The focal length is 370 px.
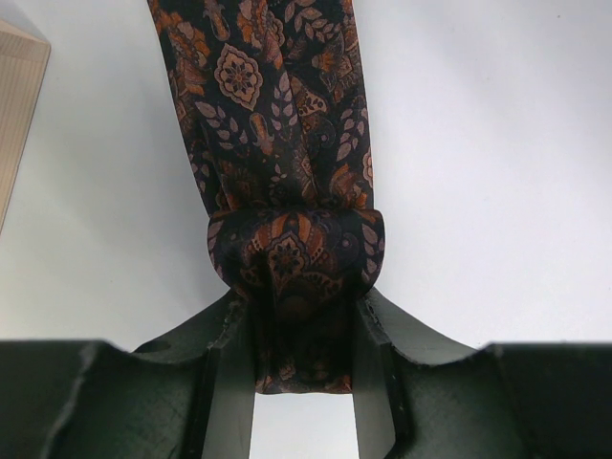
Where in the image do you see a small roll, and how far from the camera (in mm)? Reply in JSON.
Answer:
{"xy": [295, 249], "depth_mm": 105}

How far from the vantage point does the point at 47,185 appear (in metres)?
0.153

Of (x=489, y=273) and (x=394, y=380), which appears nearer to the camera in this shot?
(x=394, y=380)

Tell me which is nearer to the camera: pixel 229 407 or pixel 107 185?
pixel 229 407

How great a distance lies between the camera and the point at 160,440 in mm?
53

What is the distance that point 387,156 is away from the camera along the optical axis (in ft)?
0.480

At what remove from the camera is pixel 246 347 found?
9.9 cm

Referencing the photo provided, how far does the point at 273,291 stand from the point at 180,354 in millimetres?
42

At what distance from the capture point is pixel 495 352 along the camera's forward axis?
3.5 cm

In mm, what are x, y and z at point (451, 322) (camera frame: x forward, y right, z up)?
(166, 66, -43)

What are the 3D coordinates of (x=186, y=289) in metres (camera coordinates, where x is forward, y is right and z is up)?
(0.164, -0.052, -0.027)

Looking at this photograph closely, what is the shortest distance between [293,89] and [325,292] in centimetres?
6.7

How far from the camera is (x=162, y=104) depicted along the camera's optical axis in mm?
143

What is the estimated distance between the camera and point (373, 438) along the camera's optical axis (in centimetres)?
8.4

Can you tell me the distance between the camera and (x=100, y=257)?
0.161 meters

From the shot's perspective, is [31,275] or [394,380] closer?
[394,380]

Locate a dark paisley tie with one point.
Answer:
[273, 106]

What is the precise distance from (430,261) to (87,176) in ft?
0.477

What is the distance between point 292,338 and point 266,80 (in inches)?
3.21
